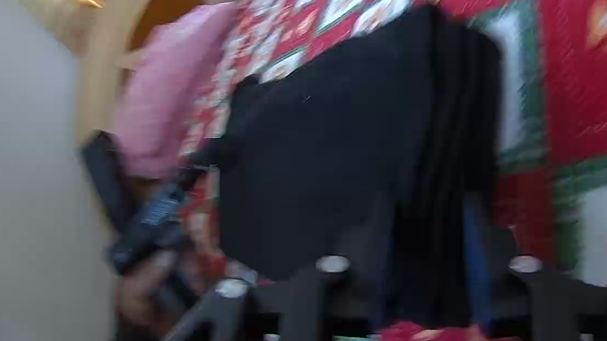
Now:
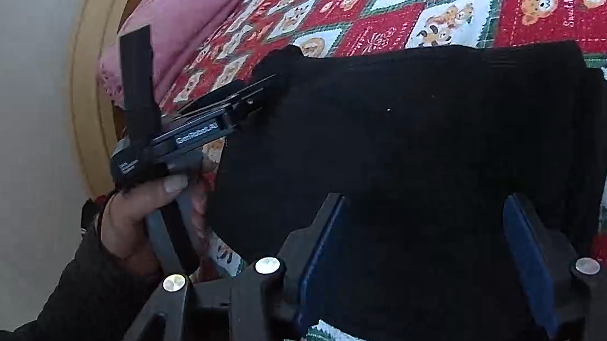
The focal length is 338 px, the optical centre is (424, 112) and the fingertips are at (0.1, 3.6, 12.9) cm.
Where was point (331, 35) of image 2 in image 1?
[293, 60]
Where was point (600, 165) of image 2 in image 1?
[472, 112]
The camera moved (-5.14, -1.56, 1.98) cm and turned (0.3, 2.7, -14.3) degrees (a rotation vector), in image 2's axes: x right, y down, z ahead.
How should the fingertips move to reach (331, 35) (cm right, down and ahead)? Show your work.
Match in image 1: (293, 60)
Lens distortion: too large to triangulate
Depth ≈ 34.6 cm
Right of the camera ≈ -10.0 cm
Down from the camera ≈ -8.3 cm
From the fingertips = (right, down, depth) - fingertips = (-10.0, -8.3, 34.6) - (0.1, 3.6, 12.9) = (-10.1, -11.9, 21.7) cm
If I closed now, would that point be between the fingertips? no
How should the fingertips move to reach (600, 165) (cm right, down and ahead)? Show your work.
Match in image 1: (472, 112)
Lens distortion: too large to triangulate
Depth ≈ 12.5 cm
Right of the camera ≈ 7.3 cm
Down from the camera ≈ 2.2 cm
From the fingertips = (right, down, depth) - fingertips = (7.3, 2.2, 12.5) - (0.1, 3.6, 12.9) = (7.2, -1.4, -0.4) cm
If I closed now, would that point be between the fingertips? no
